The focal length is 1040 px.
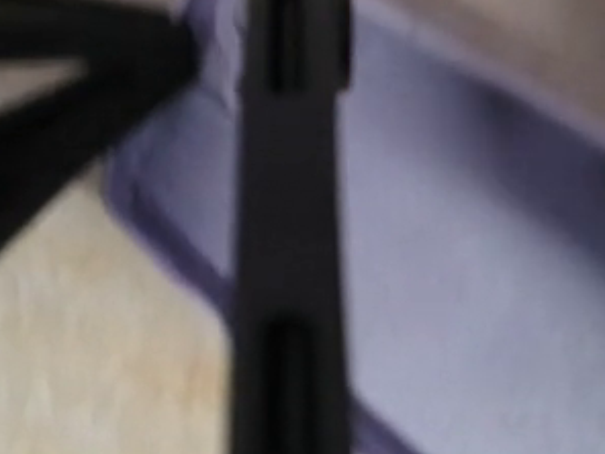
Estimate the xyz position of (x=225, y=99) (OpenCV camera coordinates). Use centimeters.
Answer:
(-1.8, -2.9, 23.9)

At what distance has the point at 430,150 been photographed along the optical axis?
201mm

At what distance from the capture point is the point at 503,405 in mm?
185

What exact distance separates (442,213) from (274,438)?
13.6 cm

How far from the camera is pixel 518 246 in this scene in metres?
0.186

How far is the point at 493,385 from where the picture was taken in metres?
0.186

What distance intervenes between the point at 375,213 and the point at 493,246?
0.090 feet

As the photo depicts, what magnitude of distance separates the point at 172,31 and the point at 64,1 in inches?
1.00

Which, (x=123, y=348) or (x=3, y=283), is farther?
(x=3, y=283)

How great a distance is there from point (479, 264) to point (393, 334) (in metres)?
0.022

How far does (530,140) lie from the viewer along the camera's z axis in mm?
187

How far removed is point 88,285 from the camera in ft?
0.858

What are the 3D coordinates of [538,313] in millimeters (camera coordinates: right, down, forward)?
(42, 16, 182)

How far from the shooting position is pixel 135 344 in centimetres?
24.8

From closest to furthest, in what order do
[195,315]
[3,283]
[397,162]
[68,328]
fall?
[397,162]
[195,315]
[68,328]
[3,283]

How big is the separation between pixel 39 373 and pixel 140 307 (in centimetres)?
4.1

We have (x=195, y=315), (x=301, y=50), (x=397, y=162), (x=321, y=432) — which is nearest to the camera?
(x=321, y=432)

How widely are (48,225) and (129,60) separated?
2.64 inches

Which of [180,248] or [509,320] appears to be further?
[180,248]

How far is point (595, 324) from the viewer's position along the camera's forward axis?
0.575 ft

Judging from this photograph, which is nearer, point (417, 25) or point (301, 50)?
point (301, 50)

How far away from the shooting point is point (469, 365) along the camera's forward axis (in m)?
0.190

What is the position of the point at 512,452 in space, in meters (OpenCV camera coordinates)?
(0.037, 0.040, 0.182)
